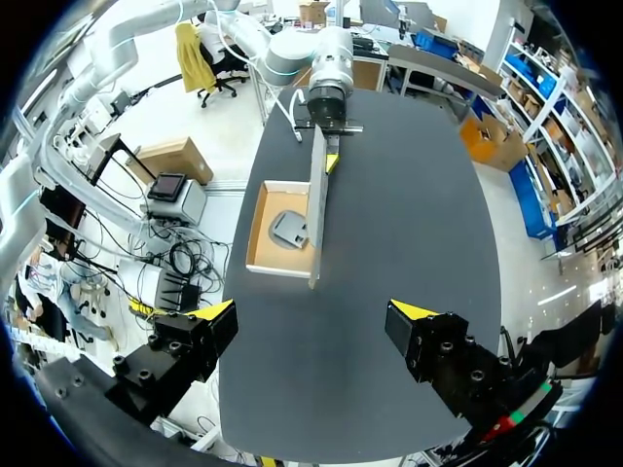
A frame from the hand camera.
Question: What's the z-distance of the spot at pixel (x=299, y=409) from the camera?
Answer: Its depth is about 0.300 m.

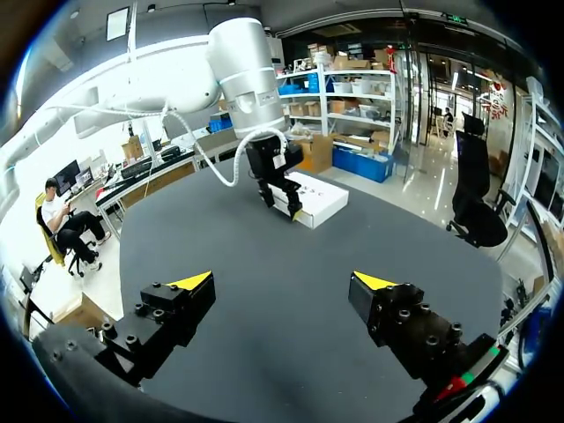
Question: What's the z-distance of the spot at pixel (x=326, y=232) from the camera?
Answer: Its depth is about 0.400 m.

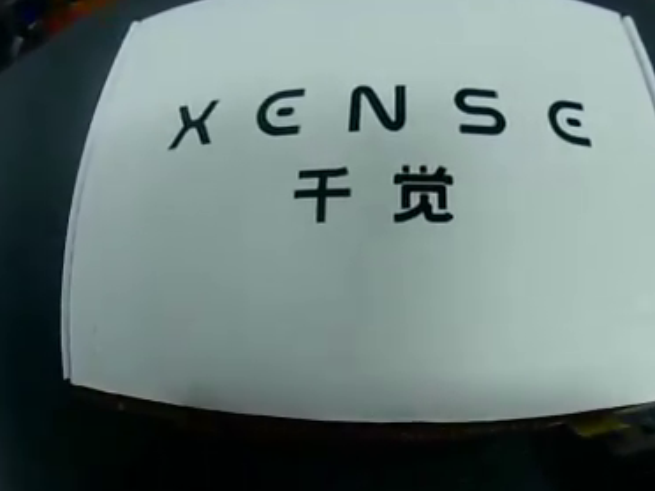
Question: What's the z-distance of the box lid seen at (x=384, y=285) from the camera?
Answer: Its depth is about 0.104 m.

